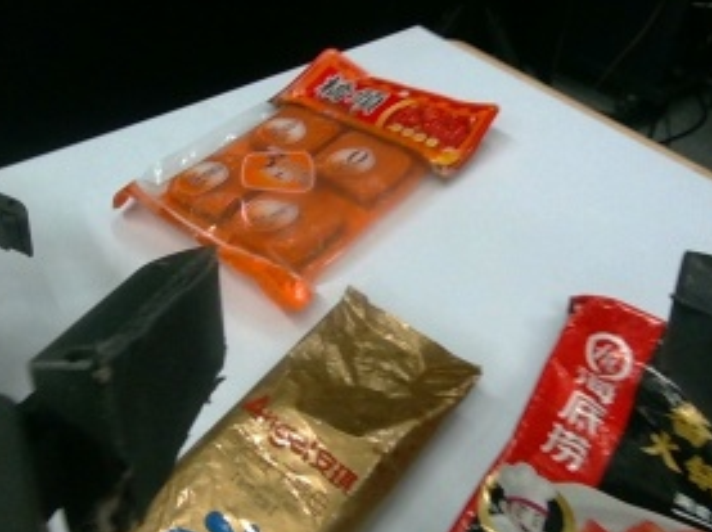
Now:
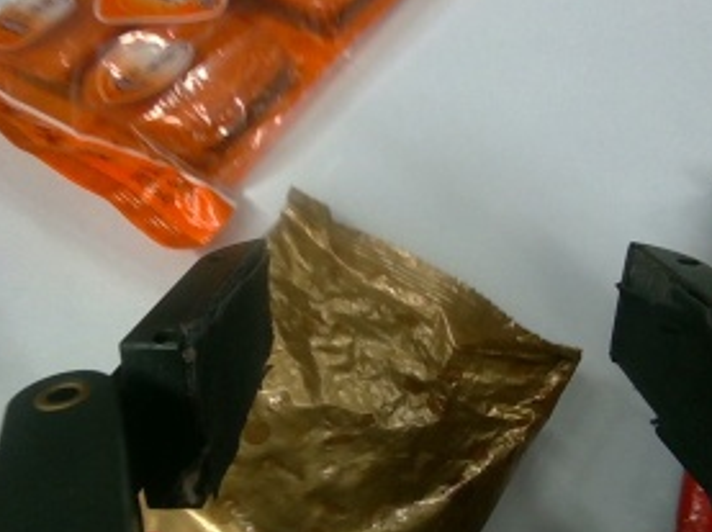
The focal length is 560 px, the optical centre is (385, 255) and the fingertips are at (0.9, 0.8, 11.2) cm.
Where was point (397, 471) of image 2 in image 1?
[393, 412]
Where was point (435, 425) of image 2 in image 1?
[412, 397]
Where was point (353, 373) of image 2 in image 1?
[374, 374]
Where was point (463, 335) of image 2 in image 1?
[428, 364]
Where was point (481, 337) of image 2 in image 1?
[437, 365]
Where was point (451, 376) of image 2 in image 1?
[420, 380]
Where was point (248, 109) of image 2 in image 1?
[324, 243]
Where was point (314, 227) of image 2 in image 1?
[358, 307]
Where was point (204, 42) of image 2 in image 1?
[302, 205]
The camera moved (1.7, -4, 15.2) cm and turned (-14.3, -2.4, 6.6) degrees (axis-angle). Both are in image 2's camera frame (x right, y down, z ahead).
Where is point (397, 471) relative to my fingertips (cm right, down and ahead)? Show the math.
In image 1: (393, 412)
Lens distortion: small
With the camera's turn undone = (393, 412) rotated by (14.3, 2.4, -6.6) degrees = (425, 266)
Disparity in y = 266 - 471 = -205 px
Pixels from centre = 266 - 255 = 11 px
Depth = (focal length × move down - pixels from centre × move ahead) / disparity = (560 × (-4) - 11 × 15.2) / (-205) = (-2240 - 167.2) / (-205) = -2407.2 / (-205) = 11.7 cm
Right of the camera = (x - centre x) × depth / focal length = (397 - 385) × 11.7 / 560 = 0.3 cm
Down from the camera = (y - centre y) × depth / focal length = (471 - 255) × 11.7 / 560 = 4.5 cm
Offset = (right, down, depth) - fingertips = (0.3, 4.5, 11.7) - (0.9, 0.8, 11.2) = (-0.6, 3.7, 0.5) cm
Would the fingertips close on that exact spot? no
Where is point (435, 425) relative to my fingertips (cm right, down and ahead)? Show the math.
In image 1: (412, 397)
Lens distortion: small
With the camera's turn undone = (412, 397) rotated by (14.3, 2.4, -6.6) degrees = (442, 250)
Disparity in y = 250 - 425 = -175 px
Pixels from centre = 250 - 255 = -5 px
Depth = (focal length × move down - pixels from centre × move ahead) / disparity = (560 × (-4) - (-5) × 15.2) / (-175) = (-2240 - (-76)) / (-175) = -2164 / (-175) = 12.4 cm
Right of the camera = (x - centre x) × depth / focal length = (435 - 385) × 12.4 / 560 = 1.1 cm
Down from the camera = (y - centre y) × depth / focal length = (425 - 255) × 12.4 / 560 = 3.8 cm
Offset = (right, down, depth) - fingertips = (1.1, 3.8, 12.4) - (0.9, 0.8, 11.2) = (0.2, 3.0, 1.2) cm
Would the fingertips close on that exact spot? no
